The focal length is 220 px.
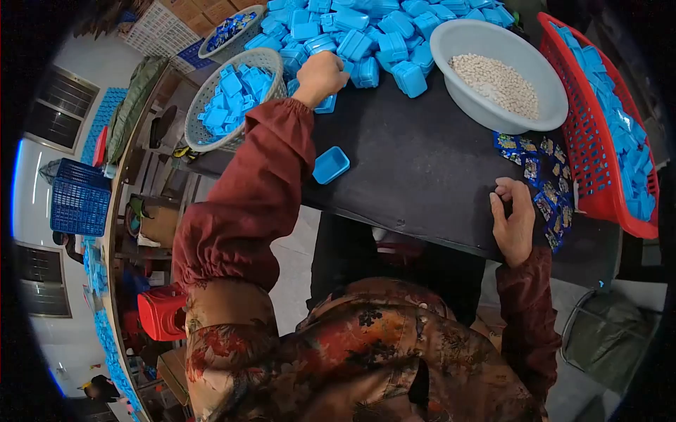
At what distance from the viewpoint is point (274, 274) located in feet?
0.784

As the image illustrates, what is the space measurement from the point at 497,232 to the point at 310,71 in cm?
34.2

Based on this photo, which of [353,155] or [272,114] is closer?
[272,114]

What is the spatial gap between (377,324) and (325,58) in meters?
0.357

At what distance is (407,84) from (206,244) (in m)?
0.353

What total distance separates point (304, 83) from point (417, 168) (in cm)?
20.6

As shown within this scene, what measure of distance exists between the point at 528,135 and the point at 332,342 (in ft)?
1.431

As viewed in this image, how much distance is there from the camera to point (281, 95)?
1.023 feet

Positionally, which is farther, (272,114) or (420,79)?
(420,79)

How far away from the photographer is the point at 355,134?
34.4 cm

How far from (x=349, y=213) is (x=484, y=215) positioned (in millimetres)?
208

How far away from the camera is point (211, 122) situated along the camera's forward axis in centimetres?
33.1

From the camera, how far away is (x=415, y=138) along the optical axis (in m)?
0.316

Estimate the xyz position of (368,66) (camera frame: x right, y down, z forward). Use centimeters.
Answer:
(4.0, -26.5, 31.0)

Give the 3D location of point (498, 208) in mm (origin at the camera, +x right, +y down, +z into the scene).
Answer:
(207, -12, 241)

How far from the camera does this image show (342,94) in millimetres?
358

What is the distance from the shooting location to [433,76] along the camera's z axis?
316 millimetres

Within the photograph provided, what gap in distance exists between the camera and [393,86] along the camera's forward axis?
0.333m

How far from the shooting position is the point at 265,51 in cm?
28.7

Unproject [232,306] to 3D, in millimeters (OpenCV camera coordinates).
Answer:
(-100, 80, 160)
